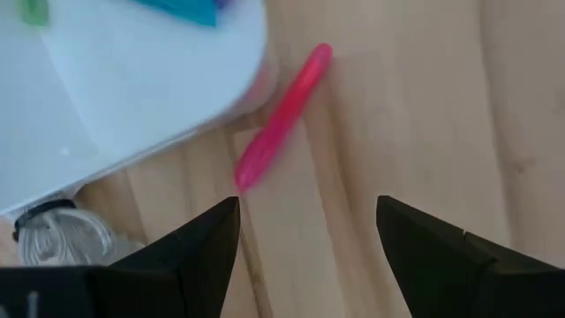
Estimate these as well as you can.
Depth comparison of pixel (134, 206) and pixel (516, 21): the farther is pixel (134, 206).
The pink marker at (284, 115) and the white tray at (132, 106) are 8.9 cm apart.
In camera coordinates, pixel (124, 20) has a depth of 15.9 cm.
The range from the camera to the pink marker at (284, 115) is 15.4 cm.
